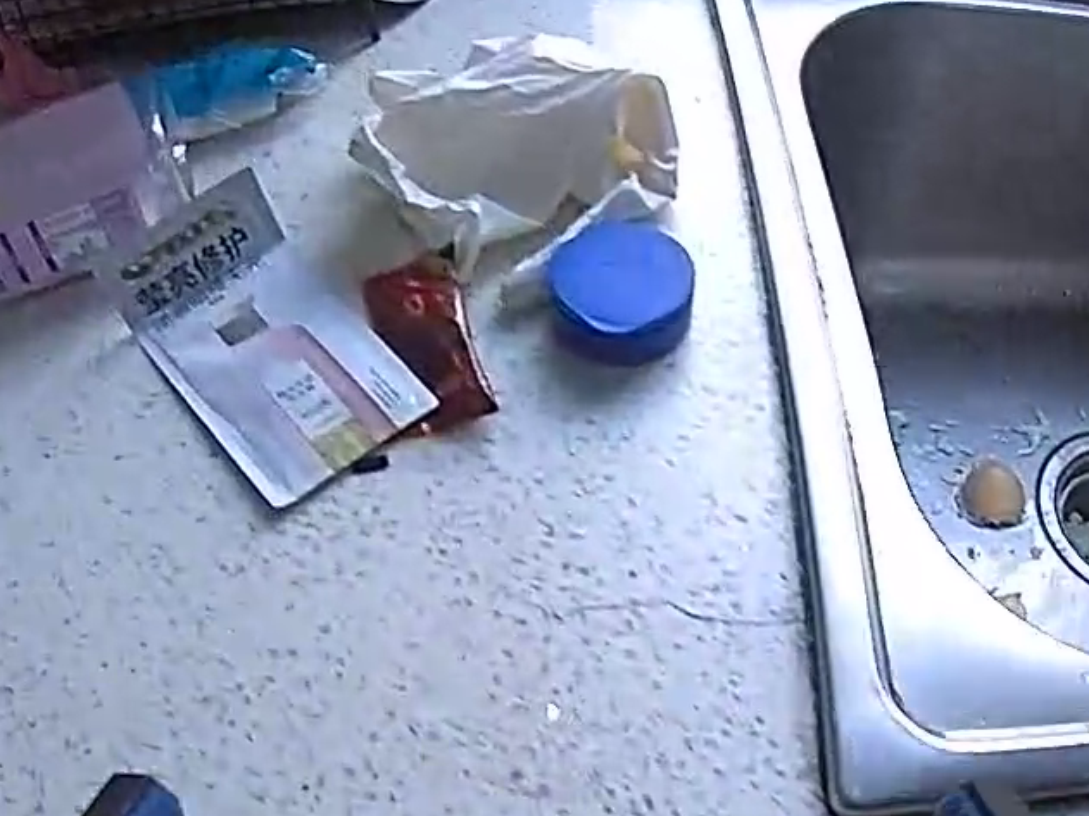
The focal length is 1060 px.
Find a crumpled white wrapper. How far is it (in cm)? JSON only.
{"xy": [516, 144], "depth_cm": 33.0}
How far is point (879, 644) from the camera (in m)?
0.265
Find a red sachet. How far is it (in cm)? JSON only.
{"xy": [434, 342], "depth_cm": 31.6}
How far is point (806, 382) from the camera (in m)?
0.307
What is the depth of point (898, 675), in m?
0.263
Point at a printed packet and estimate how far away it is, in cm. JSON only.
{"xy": [275, 351], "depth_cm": 32.4}
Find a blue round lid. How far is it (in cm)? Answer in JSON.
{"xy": [623, 295], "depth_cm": 30.8}
